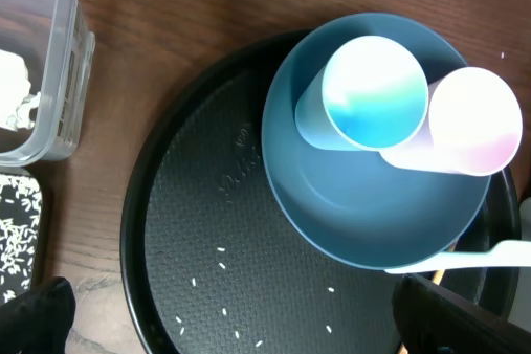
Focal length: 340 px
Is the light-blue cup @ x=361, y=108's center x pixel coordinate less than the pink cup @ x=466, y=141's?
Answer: yes
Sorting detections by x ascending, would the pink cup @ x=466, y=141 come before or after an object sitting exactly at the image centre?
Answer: after
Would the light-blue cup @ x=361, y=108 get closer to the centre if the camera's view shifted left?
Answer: no
